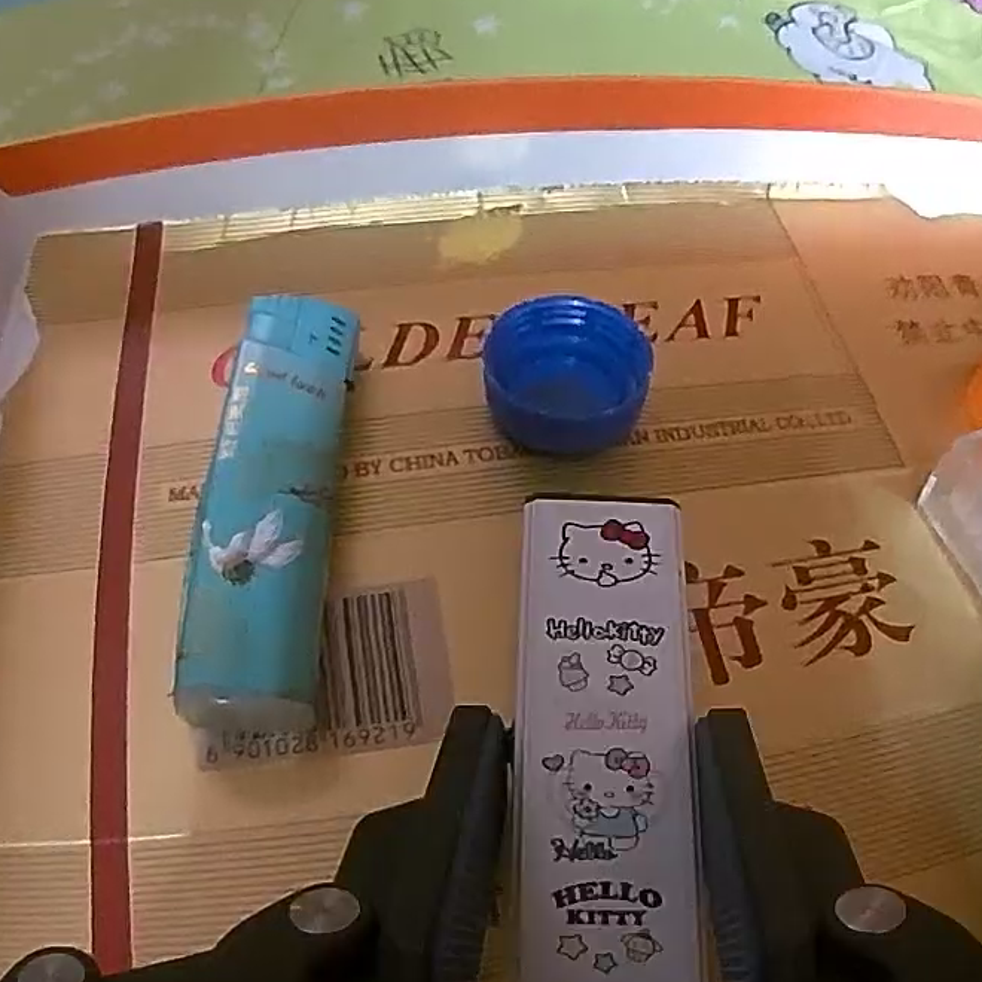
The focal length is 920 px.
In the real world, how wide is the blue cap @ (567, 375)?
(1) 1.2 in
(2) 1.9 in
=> 1
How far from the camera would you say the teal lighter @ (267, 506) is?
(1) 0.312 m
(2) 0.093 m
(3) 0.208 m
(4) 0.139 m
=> 4
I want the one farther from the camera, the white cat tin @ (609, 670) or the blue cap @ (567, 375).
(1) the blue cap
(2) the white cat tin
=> 1
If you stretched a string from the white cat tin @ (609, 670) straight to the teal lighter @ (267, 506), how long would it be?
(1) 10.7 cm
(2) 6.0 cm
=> 2
